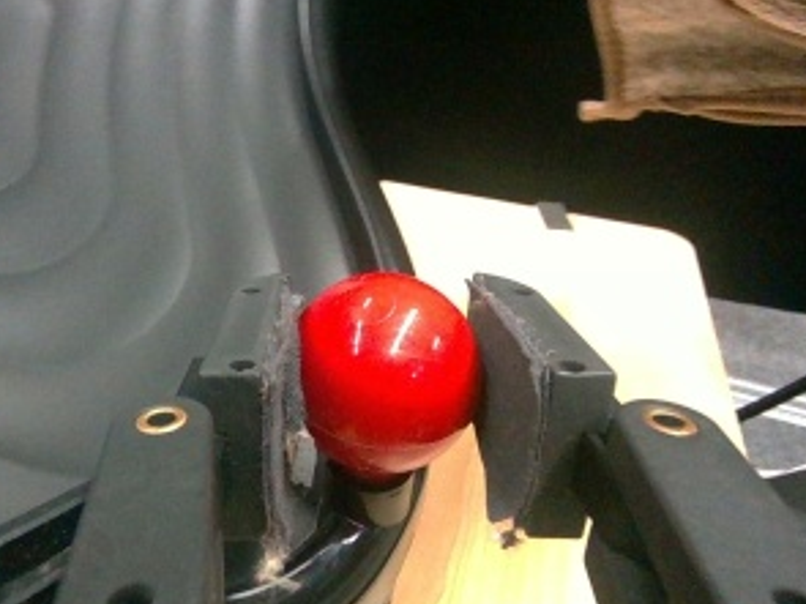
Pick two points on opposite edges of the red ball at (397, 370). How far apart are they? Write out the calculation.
Real size ≈ 2.9 cm
Endpoints: (305, 386), (478, 357)
Size in pixels = √((478 - 305)² + (386 - 357)²) = 175 px
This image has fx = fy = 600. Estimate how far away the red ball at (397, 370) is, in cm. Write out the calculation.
Distance from the camera = focal length × real size / size in pixels = 600 × 2.9 / 175 = 9.9 cm
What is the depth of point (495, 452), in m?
0.09
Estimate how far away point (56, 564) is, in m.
0.07
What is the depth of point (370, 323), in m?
0.10
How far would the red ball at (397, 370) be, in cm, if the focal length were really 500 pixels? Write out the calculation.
Distance from the camera = focal length × real size / size in pixels = 500 × 2.9 / 175 = 8.3 cm
